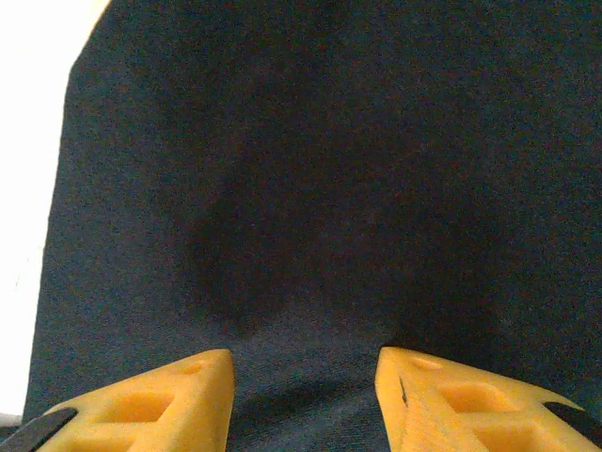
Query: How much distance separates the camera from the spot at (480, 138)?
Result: approximately 0.083 meters
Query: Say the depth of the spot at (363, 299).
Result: approximately 0.097 meters
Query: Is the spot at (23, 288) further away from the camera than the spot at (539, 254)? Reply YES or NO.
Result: YES
